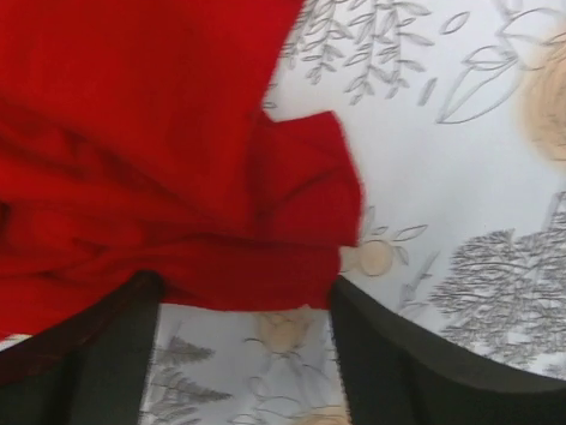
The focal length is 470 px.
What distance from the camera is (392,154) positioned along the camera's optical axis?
143 mm

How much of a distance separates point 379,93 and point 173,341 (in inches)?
4.05

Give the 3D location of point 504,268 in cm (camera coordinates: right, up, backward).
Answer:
(7.1, -1.8, -15.7)

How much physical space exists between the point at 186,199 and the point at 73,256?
0.123 feet

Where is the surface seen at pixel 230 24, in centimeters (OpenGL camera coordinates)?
(-1.3, 4.6, -11.5)

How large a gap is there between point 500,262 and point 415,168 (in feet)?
0.144

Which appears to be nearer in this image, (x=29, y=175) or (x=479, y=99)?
(x=29, y=175)

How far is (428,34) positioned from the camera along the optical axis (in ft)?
0.437

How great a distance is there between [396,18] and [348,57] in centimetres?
1.6

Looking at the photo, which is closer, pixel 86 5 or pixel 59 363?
pixel 59 363

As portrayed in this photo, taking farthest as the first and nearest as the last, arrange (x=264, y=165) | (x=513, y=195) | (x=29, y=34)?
(x=513, y=195), (x=264, y=165), (x=29, y=34)

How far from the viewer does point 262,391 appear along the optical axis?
165mm

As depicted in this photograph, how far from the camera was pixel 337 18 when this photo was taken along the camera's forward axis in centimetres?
13.0

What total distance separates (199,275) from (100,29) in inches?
2.72

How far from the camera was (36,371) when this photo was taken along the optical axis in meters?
0.069

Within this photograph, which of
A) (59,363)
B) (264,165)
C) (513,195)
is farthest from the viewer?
(513,195)

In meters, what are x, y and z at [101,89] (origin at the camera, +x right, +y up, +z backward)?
(-0.042, 0.029, -0.107)

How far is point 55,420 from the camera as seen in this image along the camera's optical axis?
2.65 inches

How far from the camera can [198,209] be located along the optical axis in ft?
0.391

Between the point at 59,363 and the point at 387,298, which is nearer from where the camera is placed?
the point at 59,363

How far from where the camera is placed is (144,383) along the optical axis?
0.127m

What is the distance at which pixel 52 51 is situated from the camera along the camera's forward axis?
104mm
